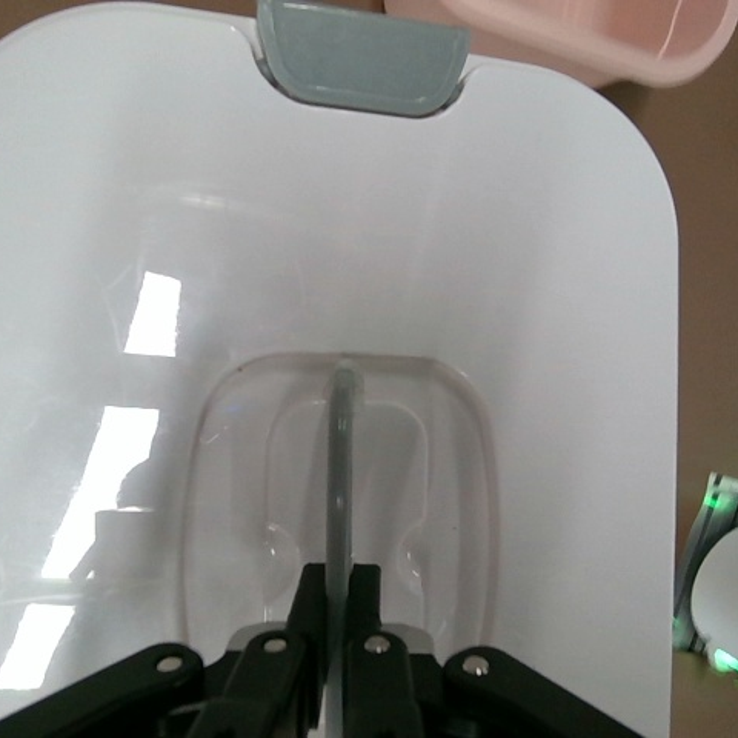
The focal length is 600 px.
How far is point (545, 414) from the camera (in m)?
0.205
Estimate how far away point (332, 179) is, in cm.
18.7
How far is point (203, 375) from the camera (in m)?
0.189
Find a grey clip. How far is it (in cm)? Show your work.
Location: (360, 59)
Endpoints: (259, 45), (460, 76)
Apparent size = √((460 - 259)² + (76 - 45)²) = 203 px
Actual size ≈ 6.1 cm
Distance = focal length × actual size / apparent size = 600 × 6.1 / 203 = 18.0 cm
